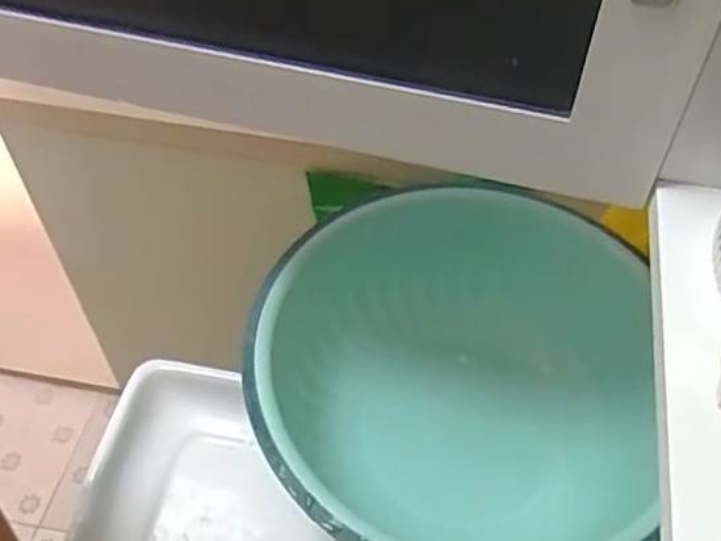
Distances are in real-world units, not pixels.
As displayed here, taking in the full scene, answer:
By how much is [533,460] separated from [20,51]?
1.574 feet

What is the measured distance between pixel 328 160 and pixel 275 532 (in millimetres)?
408

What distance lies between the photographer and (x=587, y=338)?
25.60 inches

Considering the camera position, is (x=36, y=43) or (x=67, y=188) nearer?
(x=36, y=43)

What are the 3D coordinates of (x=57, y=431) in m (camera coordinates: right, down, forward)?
(-0.611, 0.325, 1.534)

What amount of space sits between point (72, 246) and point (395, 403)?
58.1 centimetres

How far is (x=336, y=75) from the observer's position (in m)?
0.397

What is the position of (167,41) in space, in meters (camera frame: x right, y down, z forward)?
(-0.104, -0.123, 0.412)

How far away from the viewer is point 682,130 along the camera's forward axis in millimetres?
370

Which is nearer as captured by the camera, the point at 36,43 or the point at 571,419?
the point at 36,43

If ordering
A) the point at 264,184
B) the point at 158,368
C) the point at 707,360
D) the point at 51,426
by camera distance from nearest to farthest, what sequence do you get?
the point at 707,360 → the point at 158,368 → the point at 264,184 → the point at 51,426

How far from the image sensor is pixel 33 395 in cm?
156.5

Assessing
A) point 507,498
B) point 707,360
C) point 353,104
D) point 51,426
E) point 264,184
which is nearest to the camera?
point 707,360

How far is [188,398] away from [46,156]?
423 mm

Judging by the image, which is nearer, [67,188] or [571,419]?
[571,419]

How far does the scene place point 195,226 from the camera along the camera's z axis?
0.949 meters

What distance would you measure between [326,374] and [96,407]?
106.5 cm

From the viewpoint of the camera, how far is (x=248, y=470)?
660 millimetres

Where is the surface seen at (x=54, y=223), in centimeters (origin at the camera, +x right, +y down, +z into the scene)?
(-40.5, -6.1, 101.2)

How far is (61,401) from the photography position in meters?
1.565

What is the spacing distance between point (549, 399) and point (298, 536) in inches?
9.58

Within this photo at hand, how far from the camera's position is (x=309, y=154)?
85.9 centimetres

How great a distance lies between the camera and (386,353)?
669 mm
